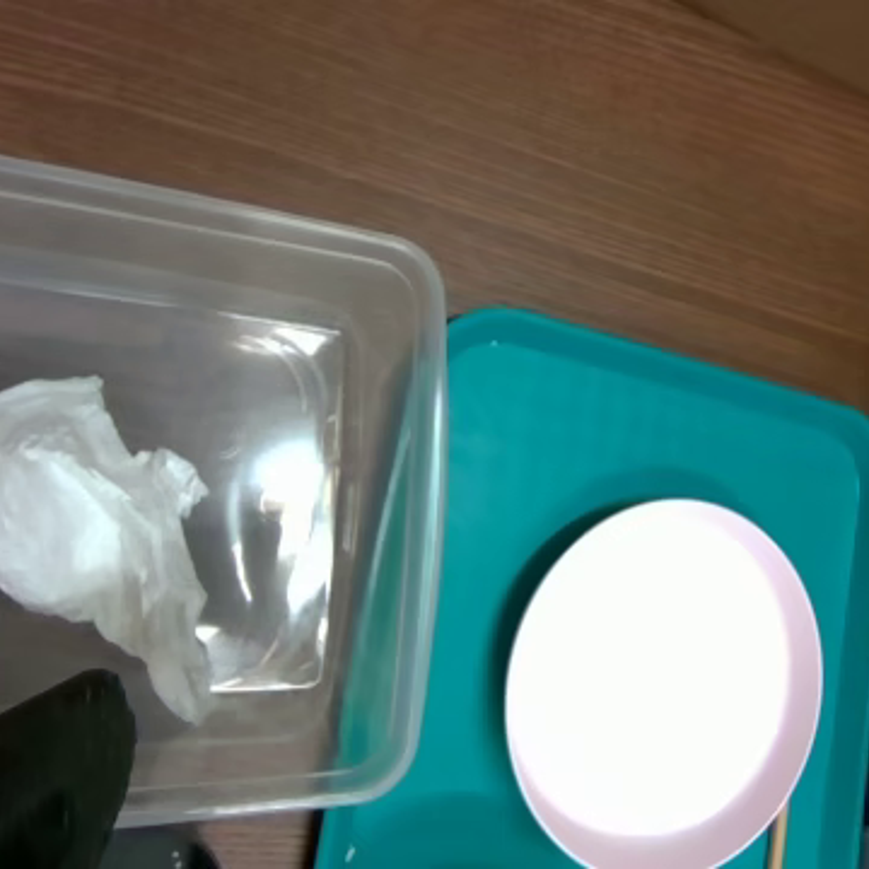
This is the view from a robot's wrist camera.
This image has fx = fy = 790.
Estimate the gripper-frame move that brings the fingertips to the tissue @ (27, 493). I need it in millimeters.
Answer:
159mm left, 58mm down, 152mm forward
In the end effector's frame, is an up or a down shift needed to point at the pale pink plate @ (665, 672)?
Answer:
Down
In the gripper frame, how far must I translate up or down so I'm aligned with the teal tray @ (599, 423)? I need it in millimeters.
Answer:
100mm down
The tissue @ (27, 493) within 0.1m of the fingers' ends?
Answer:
No
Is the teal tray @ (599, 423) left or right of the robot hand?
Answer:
Right
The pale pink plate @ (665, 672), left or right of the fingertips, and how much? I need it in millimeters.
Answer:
81mm right
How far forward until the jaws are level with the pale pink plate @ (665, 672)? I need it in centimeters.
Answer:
24.3cm
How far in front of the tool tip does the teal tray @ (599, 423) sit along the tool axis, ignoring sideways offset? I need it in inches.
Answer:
11.7in
